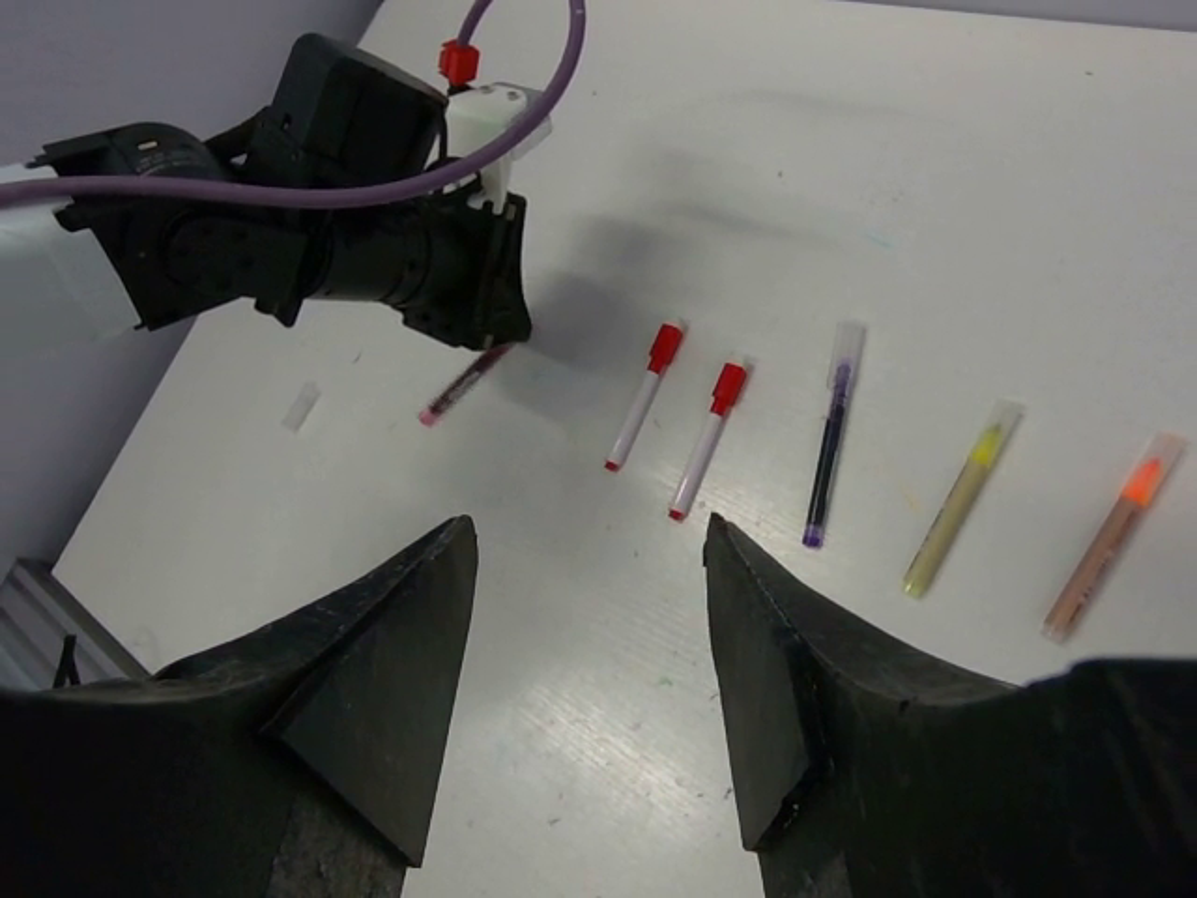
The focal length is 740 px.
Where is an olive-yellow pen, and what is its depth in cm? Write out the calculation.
Pixel: (995, 434)
Edge pixels: (910, 594), (1012, 402)
Size in the image = sqrt((1012 - 910)^2 + (594 - 402)^2) = 217 px
Real size: about 12.2 cm
Distance = focal length * real size / size in the image = 740 * 12.2 / 217 = 41.6 cm
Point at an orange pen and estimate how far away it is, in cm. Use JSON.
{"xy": [1153, 468], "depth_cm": 37.2}
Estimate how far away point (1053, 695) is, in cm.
3.4
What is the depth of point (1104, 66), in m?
0.444
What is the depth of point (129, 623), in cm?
63.0
